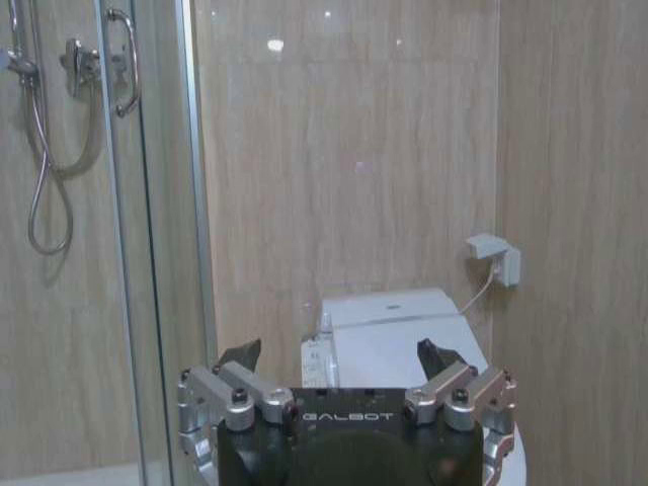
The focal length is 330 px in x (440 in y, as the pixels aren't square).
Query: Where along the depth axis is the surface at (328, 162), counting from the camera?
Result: about 1180 millimetres
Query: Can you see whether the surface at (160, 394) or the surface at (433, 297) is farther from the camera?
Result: the surface at (433, 297)
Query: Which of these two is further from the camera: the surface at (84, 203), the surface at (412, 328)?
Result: the surface at (84, 203)
